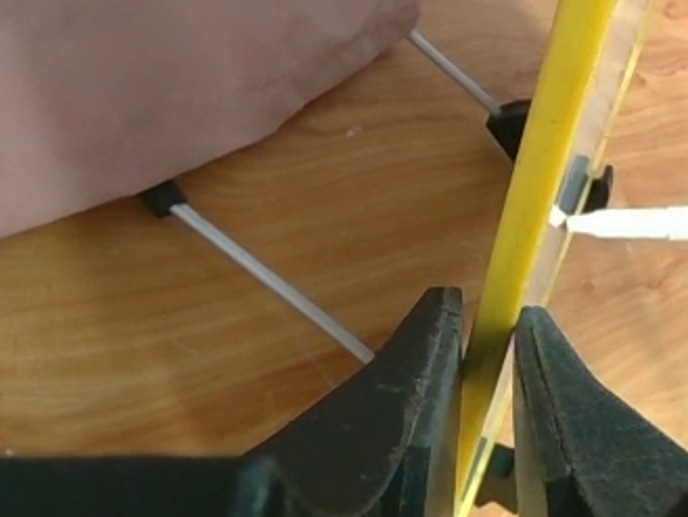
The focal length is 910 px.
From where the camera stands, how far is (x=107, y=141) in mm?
270

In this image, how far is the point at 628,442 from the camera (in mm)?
85

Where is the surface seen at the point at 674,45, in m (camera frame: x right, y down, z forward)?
(0.226, -0.146, 0.586)

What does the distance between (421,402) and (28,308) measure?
184mm

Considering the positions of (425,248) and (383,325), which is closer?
(383,325)

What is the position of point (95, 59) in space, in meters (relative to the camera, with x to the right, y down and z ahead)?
(-0.069, -0.057, 0.268)

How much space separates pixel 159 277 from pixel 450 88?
0.588 ft

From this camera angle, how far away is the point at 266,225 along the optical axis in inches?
12.47

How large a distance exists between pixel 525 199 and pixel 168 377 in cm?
18.1

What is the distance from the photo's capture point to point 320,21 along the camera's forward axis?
1.101 ft

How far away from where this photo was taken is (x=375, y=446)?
0.283ft

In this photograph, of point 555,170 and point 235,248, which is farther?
point 235,248

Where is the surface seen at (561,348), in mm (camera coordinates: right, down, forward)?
(28, 12, 115)

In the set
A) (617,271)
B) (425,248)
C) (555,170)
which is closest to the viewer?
(555,170)

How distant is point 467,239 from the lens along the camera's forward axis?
0.38 meters

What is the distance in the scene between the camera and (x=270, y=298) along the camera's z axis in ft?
1.00

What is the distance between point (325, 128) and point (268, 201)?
46 mm

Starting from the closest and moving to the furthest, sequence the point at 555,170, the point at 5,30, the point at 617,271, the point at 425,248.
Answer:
the point at 555,170 → the point at 5,30 → the point at 425,248 → the point at 617,271

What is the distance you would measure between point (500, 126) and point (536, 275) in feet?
0.90

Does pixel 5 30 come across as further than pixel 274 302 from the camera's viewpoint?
No

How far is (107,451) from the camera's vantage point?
0.842 feet

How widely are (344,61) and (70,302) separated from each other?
0.14 m

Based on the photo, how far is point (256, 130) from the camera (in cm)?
31.7
